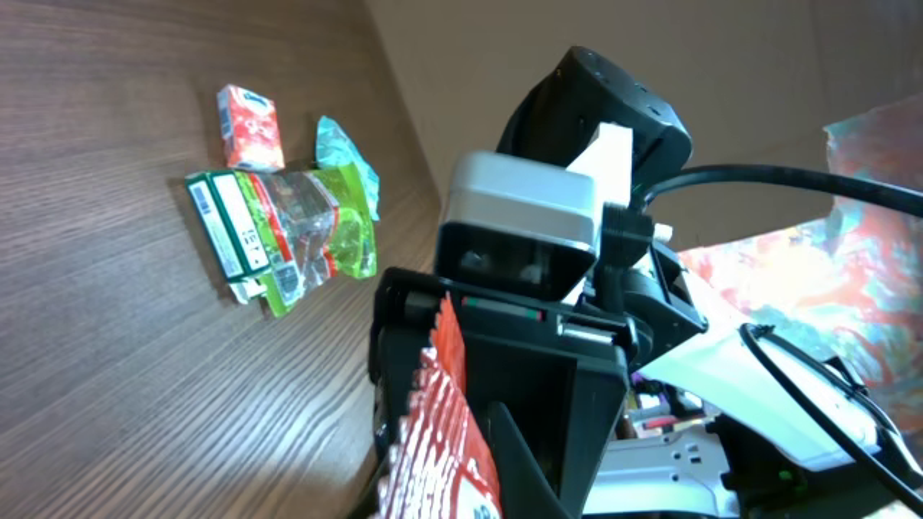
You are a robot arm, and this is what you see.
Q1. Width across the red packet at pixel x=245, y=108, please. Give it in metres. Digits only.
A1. 0.052

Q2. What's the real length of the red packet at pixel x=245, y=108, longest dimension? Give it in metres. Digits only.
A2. 0.078

